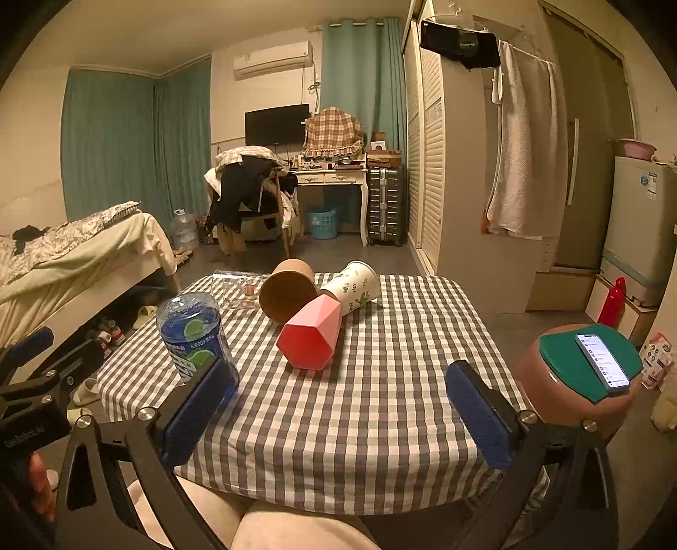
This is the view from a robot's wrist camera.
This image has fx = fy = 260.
Depth of the pink hexagonal cup from the viewer? Give it in inches. Don't guess: give not visible if it isn't shown.
10.9 inches
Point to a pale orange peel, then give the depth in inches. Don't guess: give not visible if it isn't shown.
not visible
Where in the image do you see the white patterned cup, and how far from the camera (in inches)? Don't guess: give not visible if it isn't shown.
(x=353, y=286), 15.1 inches
Find a brown paper cup. Give the pixel, then the depth in inches. Don't guess: give not visible if it isn't shown.
(x=288, y=292), 16.0 inches
